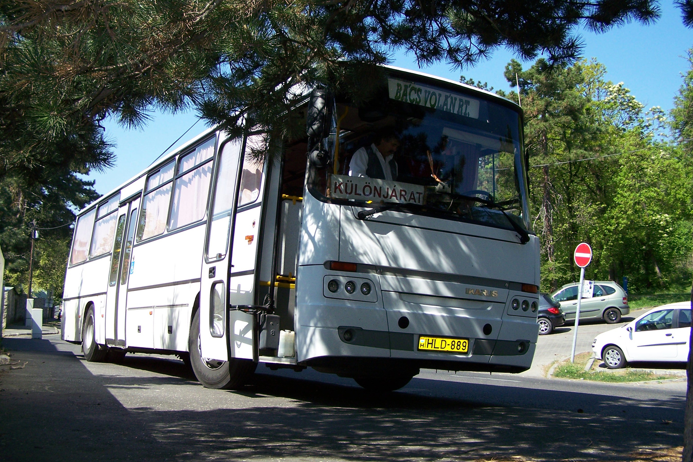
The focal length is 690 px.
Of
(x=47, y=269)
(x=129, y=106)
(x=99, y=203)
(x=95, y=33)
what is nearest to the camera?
(x=95, y=33)

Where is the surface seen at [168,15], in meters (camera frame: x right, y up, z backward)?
(-1.30, 1.57, -5.06)

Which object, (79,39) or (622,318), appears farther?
(622,318)

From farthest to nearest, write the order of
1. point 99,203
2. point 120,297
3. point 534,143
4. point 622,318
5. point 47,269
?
point 47,269 > point 534,143 > point 622,318 > point 99,203 > point 120,297

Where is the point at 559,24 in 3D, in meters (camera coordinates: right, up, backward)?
(2.31, 2.24, -7.52)

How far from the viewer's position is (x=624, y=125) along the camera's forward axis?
56.2m

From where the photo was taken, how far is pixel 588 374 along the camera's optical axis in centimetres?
1549

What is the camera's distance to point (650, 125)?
55994mm

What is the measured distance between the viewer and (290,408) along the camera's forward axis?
766 cm

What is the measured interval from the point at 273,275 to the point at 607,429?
376cm

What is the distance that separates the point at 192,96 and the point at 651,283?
61661mm

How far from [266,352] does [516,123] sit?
3942 millimetres

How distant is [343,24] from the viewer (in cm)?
651

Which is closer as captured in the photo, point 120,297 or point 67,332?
point 120,297

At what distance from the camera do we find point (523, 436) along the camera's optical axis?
5911mm

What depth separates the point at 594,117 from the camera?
4583cm

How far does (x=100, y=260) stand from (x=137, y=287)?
3.98 metres

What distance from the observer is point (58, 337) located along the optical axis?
3072 centimetres

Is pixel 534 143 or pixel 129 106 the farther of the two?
pixel 534 143

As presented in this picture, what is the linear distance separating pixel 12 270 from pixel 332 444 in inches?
1986

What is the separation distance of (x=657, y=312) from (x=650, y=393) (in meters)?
5.88

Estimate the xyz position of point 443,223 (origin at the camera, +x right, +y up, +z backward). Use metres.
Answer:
(1.02, 0.08, -7.32)

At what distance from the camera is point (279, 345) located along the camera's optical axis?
24.6 feet
